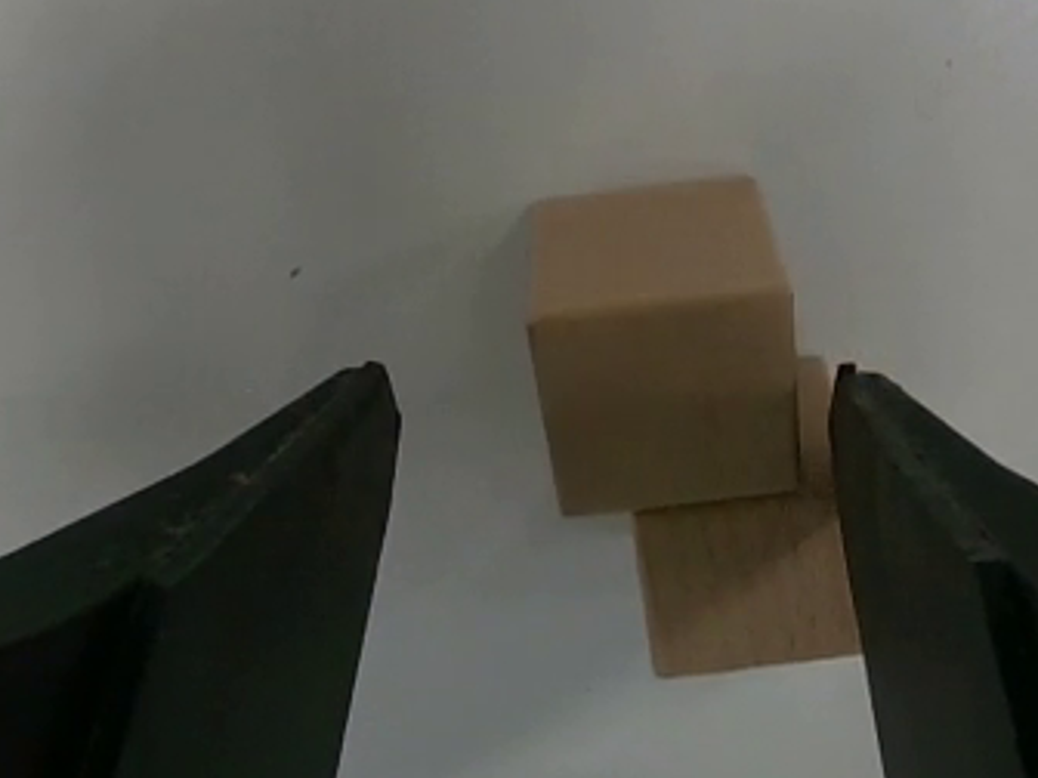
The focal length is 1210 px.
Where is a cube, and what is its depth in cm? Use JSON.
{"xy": [665, 365], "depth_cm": 13.6}
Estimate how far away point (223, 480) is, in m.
0.10
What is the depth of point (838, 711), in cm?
20.6
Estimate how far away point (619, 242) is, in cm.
14.5
